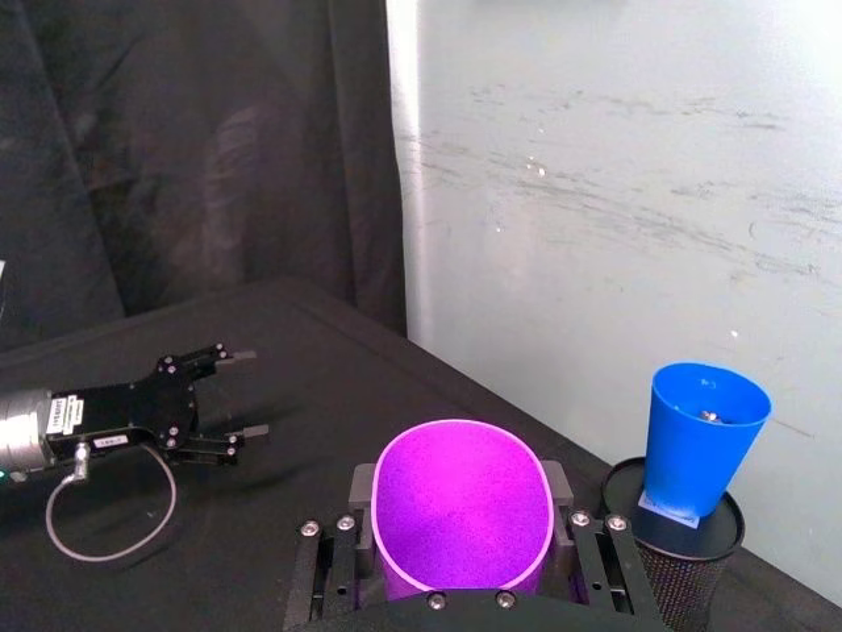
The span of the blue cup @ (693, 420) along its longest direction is 94mm.
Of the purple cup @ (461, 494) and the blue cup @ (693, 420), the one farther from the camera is the blue cup.
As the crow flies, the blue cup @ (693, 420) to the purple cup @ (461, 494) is 178mm.
